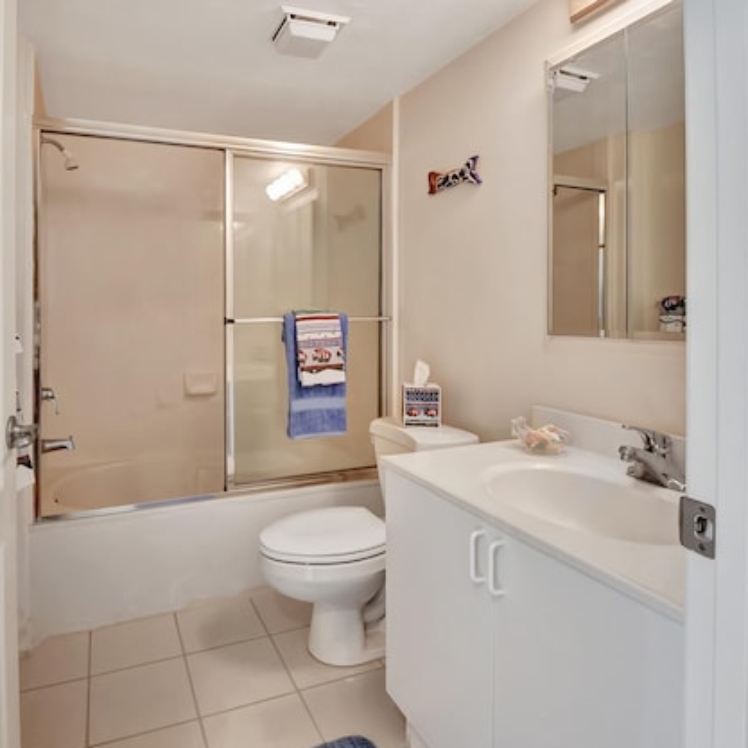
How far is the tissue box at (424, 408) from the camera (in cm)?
204.7
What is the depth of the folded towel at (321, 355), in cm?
237.1
